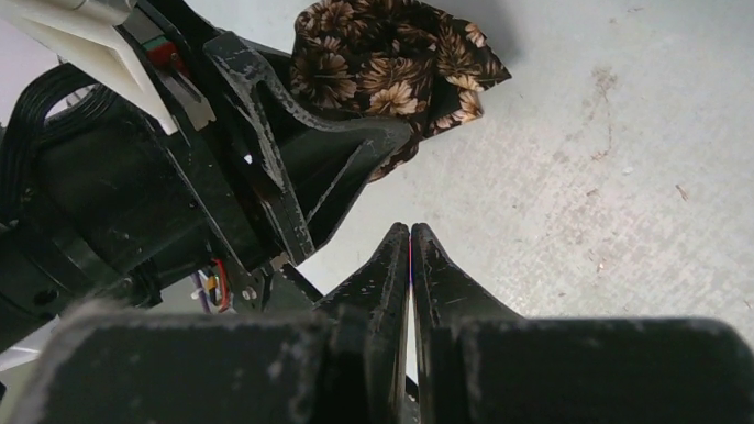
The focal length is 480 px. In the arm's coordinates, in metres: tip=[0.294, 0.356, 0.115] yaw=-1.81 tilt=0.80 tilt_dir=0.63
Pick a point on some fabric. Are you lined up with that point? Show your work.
Fabric: at (391, 58)
Where the gripper would land, going straight down: (547, 143)
Gap right in the image ≈ -0.059 m
Gap up in the image ≈ 0.039 m
Image right, in the arm's axes = (cos(yaw), sin(yaw)) = (cos(-1.81), sin(-1.81)) = (-0.237, -0.972)
Image up, in the arm's axes = (-sin(yaw), cos(yaw)) = (0.972, -0.237)
Move = gap right × image right + gap up × image up = -0.059 × (-0.237, -0.972) + 0.039 × (0.972, -0.237) = (0.052, 0.048) m
Goal = tip + move = (0.294, 0.356) + (0.052, 0.048) = (0.346, 0.404) m
Length of the move = √(0.052² + 0.048²) = 0.071 m
Lined up (within 0.02 m)? 0.071 ≥ 0.02, so no
